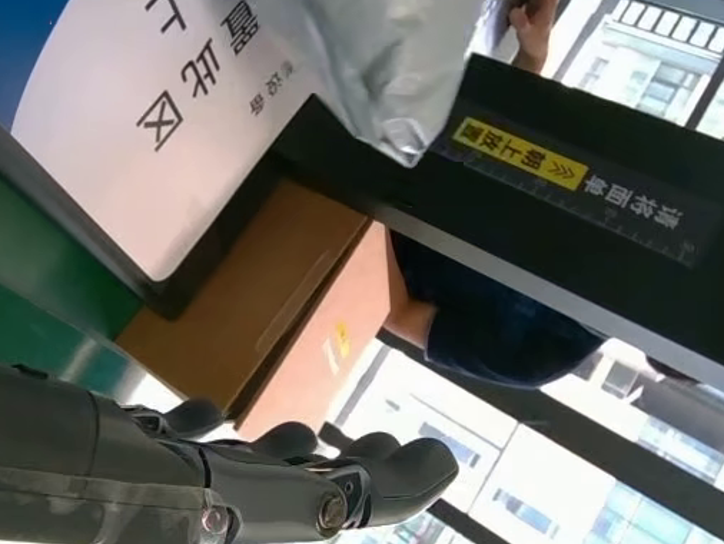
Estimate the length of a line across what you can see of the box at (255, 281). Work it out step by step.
Real span ≈ 17.9 cm
Endpoints: (171, 387), (323, 196)
Span in pixels = √((323 - 171)² + (387 - 196)²) = 244 px
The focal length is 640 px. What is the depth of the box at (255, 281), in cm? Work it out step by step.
Depth = focal length · real span / span in pixels = 640 · 17.9 / 244 = 47.0 cm
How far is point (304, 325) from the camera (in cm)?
46.3
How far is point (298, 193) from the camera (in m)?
0.490
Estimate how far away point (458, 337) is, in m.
1.078
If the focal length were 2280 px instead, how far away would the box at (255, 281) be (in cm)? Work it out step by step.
Depth = focal length · real span / span in pixels = 2280 · 17.9 / 244 = 167.3 cm
